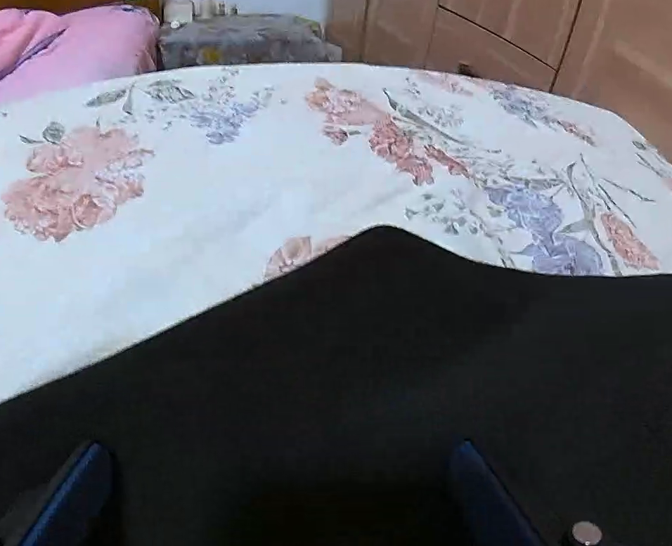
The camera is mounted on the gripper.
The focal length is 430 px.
**Estimate depth: the surface at [561, 100]. Measure in centimetres. Roughly is fine. Format: JSON**
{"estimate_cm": 43}

**Find the depth of the surface at [239, 387]. Measure in centimetres. Roughly is fine. Format: JSON**
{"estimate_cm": 12}

**Report the depth value at the surface at [100, 319]. Measure in centimetres. Roughly is fine. Format: JSON**
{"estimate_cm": 15}

**Depth reading at the surface at [272, 9], in centimetres? Roughly is fine. Format: JSON**
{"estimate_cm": 146}

**Find the real distance, not the image one, between the surface at [561, 100] and the surface at [272, 9]. Measure in centimetres. Roughly is fine. Format: JSON**
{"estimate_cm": 141}

